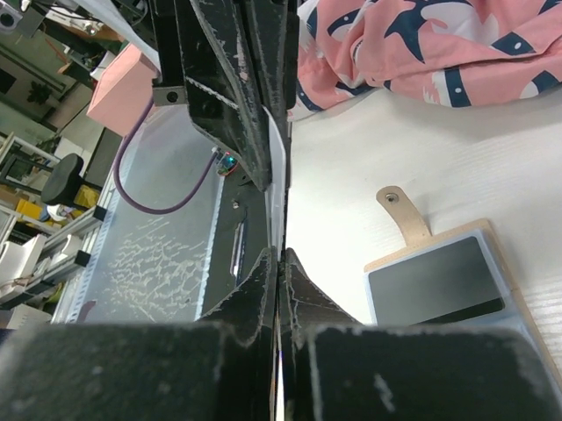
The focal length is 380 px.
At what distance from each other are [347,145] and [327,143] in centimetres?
3.2

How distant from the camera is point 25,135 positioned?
447.1 centimetres

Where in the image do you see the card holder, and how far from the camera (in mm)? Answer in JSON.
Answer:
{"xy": [437, 279], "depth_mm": 267}

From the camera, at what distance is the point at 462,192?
30.0cm

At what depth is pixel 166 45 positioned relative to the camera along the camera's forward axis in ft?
0.622

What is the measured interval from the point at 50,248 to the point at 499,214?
95.1 cm

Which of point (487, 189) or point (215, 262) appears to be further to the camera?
point (215, 262)

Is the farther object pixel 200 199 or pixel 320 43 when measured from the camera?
pixel 200 199

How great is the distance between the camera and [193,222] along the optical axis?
0.553 meters

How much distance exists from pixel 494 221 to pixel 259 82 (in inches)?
8.40

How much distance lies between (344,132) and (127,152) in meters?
0.667

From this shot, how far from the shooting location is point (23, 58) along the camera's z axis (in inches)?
172.27

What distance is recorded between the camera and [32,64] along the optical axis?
4.427 metres

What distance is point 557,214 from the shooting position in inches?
9.77

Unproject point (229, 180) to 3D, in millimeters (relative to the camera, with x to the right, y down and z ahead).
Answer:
(-72, -43, 538)

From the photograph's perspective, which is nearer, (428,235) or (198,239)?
(428,235)

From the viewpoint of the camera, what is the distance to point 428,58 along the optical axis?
29.4cm

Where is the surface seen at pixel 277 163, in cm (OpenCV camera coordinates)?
(-0.1, -1.8, 14.6)
